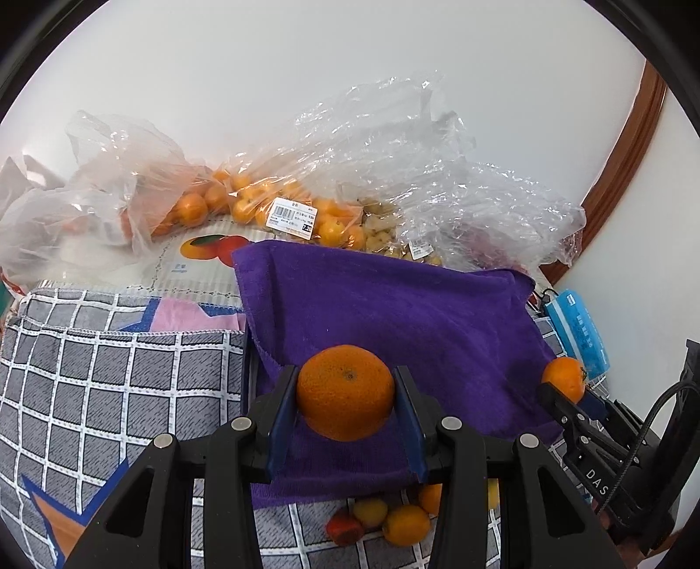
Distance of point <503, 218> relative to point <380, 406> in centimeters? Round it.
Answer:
about 30 cm
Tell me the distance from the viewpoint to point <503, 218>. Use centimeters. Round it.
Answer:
about 28 cm
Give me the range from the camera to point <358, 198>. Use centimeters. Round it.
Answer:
about 31 cm
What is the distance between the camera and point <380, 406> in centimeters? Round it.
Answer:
about 10 cm
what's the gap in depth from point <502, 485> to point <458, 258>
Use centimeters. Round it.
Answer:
about 27 cm
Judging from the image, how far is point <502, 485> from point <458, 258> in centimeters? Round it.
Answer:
about 31 cm
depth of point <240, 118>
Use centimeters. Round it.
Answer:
about 26 cm
